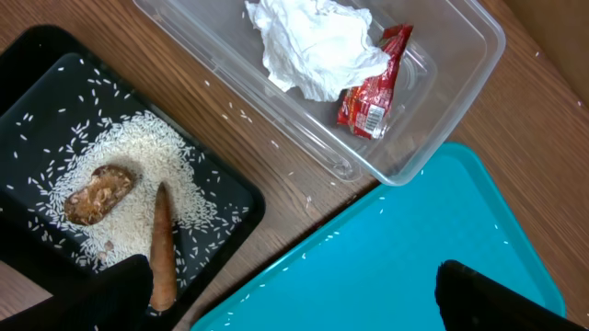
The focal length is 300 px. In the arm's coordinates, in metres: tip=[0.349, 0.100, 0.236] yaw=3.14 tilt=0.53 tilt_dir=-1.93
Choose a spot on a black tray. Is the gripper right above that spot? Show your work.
Black tray: pixel (46, 51)
Where the gripper would land: (251, 204)
Offset right in the image ≈ -0.200 m
Offset up in the image ≈ 0.151 m
Image right, in the arm's axes = (cos(yaw), sin(yaw)) = (cos(3.14), sin(3.14)) = (-1.000, 0.002)
Image up, in the arm's axes = (-sin(yaw), cos(yaw)) = (-0.002, -1.000)
Move = offset right × image right + offset up × image up = -0.200 × (-1.000, 0.002) + 0.151 × (-0.002, -1.000) = (0.200, -0.151) m
Goal = tip + move = (0.349, 0.100) + (0.200, -0.151) = (0.549, -0.051) m
Distance to move = √(0.200² + (-0.151)²) = 0.251 m
Lined up (within 0.02 m)? 0.251 ≥ 0.02, so no
